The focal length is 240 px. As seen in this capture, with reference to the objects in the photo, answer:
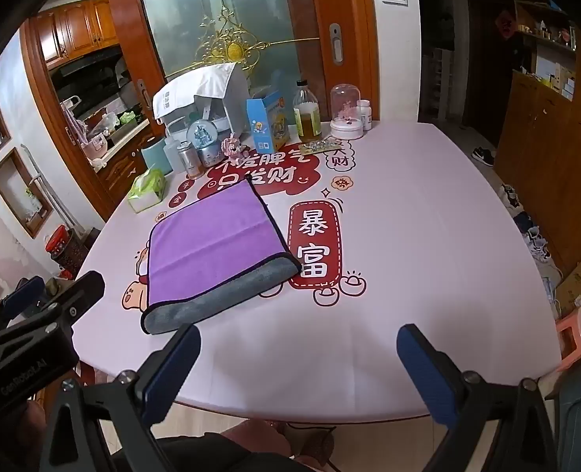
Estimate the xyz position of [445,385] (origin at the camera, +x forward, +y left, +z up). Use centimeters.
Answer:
(5.9, -5.4, -5.1)

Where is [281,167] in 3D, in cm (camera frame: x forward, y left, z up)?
(63.4, 2.4, 18.4)

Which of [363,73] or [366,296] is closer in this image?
[366,296]

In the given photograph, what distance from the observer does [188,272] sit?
0.429m

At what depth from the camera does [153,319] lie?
1.112 feet

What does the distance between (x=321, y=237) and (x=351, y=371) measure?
0.797 ft

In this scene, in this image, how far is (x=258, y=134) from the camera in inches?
25.96

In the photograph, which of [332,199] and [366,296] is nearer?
[366,296]

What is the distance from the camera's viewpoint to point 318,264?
400 mm

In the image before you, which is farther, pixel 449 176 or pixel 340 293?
pixel 449 176

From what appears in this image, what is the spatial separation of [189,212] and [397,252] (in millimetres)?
474

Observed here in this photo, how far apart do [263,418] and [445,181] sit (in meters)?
0.626

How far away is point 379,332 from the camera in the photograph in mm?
303

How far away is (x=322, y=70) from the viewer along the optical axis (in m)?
0.715

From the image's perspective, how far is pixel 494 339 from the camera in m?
0.244

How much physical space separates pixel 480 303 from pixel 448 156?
1.590 feet

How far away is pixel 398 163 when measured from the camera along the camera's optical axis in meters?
0.575
